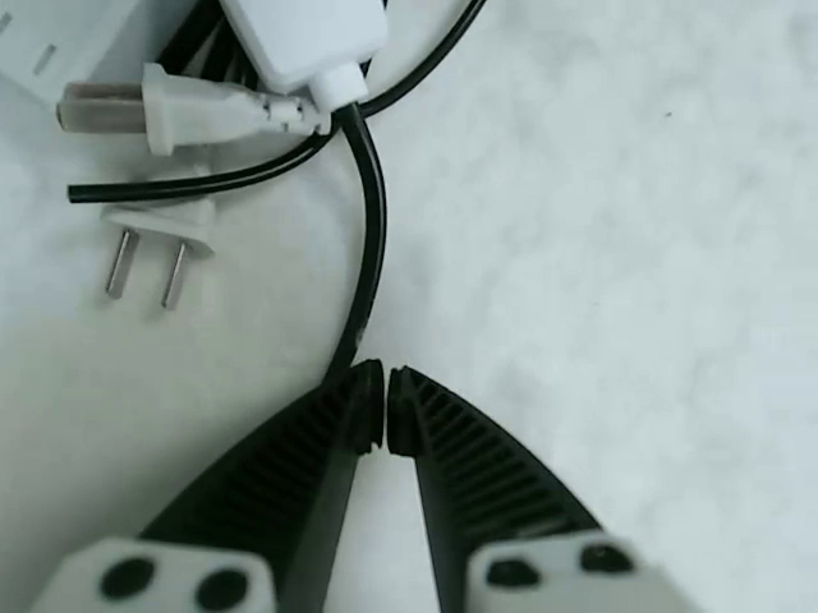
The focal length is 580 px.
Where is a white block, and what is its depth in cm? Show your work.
Pixel: (308, 38)
Opposite edges: (243, 46), (381, 46)
Size in the image = 381 - 243 = 138 px
Physical size ≈ 2.7 cm
Depth = focal length × physical size / size in the image = 580 × 2.7 / 138 = 11.3 cm
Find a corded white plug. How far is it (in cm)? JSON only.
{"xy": [180, 107], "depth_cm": 11.7}
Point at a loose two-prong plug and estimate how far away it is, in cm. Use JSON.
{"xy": [156, 222], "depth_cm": 13.4}
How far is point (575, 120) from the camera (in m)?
0.143
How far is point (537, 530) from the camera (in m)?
0.082
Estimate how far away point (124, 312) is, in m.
0.138
